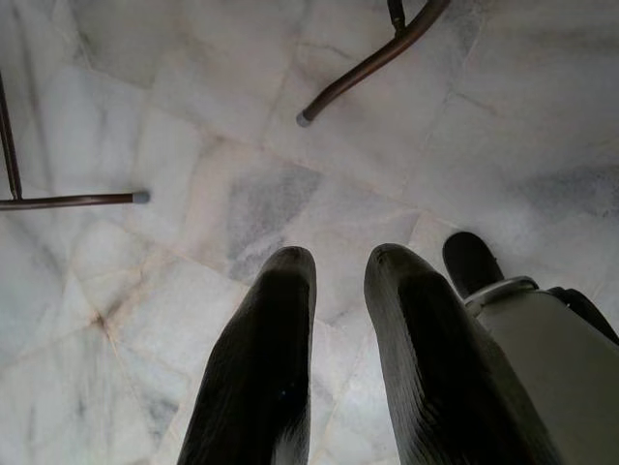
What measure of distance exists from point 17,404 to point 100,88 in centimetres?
79.5

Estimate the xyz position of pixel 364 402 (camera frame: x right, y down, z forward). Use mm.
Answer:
(91, 299, 699)

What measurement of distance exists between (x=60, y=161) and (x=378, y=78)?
0.74 metres

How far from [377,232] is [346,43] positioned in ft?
1.09

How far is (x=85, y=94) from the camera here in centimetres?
88.4

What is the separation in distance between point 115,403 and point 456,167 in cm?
86.6

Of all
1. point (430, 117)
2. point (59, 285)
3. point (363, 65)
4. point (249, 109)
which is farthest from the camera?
point (59, 285)

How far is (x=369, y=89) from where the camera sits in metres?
0.67

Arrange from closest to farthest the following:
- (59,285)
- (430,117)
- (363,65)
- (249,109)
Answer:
(363,65), (430,117), (249,109), (59,285)

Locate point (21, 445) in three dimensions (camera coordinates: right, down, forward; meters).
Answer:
(-0.718, 0.524, 0.983)

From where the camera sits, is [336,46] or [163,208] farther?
[163,208]

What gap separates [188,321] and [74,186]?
41.3 centimetres

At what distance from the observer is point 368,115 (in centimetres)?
67.3

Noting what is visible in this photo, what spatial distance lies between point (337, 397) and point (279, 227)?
0.33 meters

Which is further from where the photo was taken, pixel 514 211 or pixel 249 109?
pixel 249 109

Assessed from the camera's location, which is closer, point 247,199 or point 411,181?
point 411,181

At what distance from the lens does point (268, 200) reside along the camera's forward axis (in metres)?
0.74

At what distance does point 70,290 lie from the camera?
91.2cm

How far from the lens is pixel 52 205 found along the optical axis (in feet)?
2.56

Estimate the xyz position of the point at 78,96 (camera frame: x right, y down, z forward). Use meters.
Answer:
(-0.527, -0.307, 0.889)

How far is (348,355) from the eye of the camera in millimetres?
703

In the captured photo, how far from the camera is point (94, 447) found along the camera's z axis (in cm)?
91.0

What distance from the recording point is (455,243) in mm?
631
